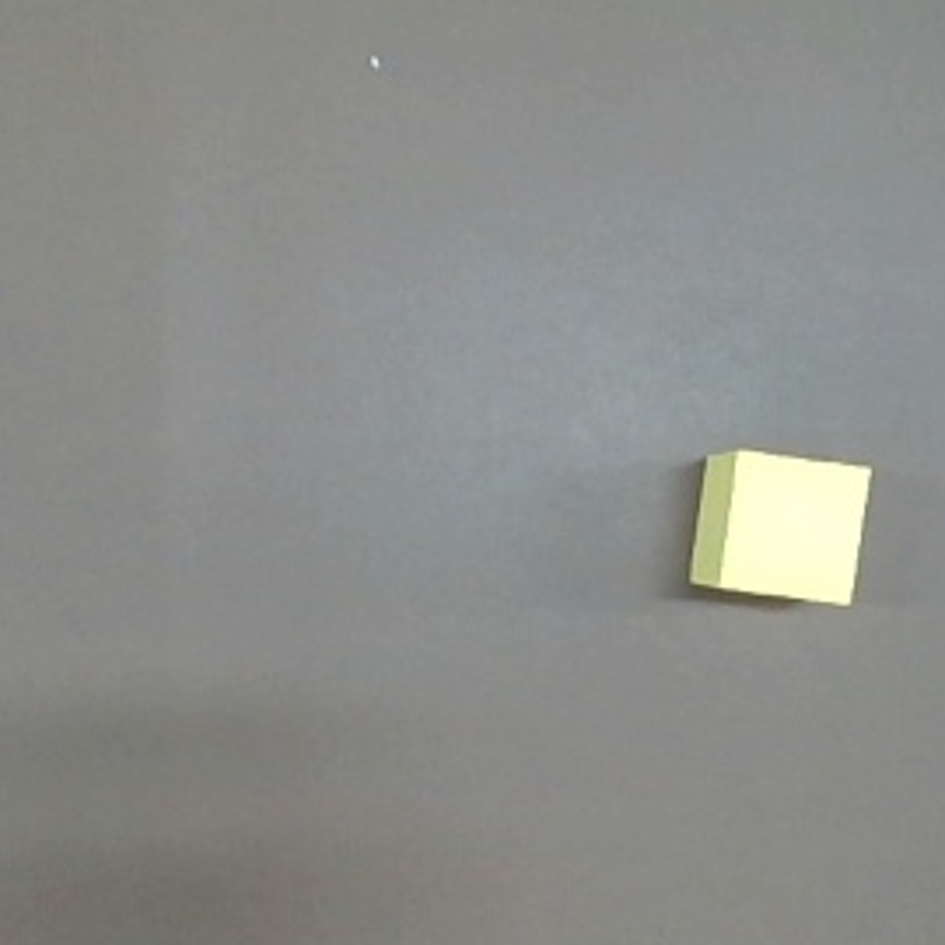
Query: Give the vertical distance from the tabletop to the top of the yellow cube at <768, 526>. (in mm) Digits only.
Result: 60
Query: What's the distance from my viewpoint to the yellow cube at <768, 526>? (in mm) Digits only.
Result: 596
